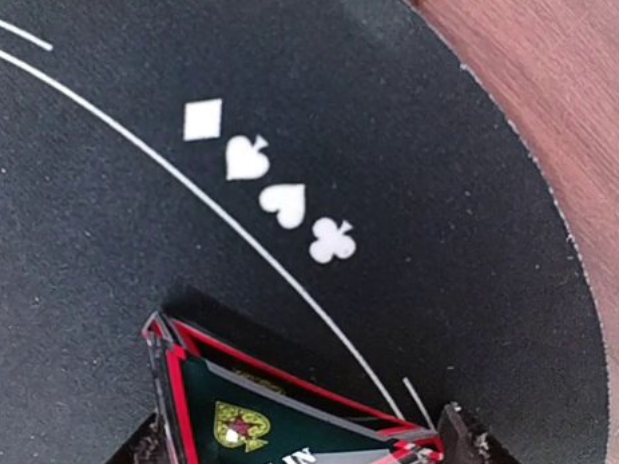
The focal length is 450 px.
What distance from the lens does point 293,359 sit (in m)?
0.092

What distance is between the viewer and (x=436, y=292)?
0.290 feet

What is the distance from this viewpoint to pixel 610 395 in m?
0.101

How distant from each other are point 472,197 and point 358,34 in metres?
0.037

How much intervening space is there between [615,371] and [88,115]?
5.49 inches

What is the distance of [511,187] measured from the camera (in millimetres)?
83

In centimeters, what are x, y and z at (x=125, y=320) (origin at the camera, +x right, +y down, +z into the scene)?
(-3.8, 1.9, 8.9)

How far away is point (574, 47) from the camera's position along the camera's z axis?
0.078 metres

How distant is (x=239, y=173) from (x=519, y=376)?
77 millimetres

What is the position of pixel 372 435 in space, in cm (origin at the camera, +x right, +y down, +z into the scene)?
(1.3, 4.2, 8.8)

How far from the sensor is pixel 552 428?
10.0cm

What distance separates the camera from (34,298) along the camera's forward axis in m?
0.087

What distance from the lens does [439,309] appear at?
89 mm

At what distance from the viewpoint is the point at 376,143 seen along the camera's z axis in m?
0.081

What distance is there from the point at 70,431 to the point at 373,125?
0.102 meters

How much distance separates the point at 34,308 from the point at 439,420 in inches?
3.75

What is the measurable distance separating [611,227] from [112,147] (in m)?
0.108

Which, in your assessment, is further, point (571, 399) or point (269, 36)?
point (571, 399)

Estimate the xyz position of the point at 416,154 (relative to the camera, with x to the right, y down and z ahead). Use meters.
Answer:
(0.020, -0.014, 0.081)
